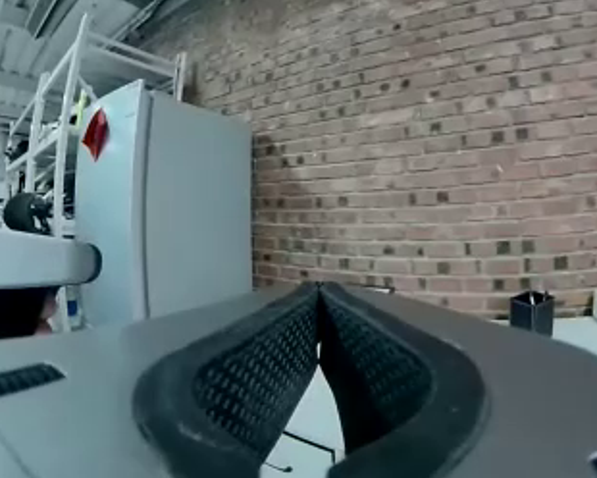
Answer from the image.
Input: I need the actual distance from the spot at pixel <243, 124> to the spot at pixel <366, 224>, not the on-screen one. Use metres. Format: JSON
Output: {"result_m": 0.654}
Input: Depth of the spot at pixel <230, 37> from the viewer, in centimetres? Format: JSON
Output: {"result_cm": 130.8}
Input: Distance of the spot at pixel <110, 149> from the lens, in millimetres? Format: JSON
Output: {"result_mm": 844}
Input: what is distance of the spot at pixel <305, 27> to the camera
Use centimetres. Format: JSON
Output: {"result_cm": 105.6}
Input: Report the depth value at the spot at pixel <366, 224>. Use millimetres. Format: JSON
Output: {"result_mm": 1057}
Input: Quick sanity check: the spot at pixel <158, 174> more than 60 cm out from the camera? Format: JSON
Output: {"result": true}
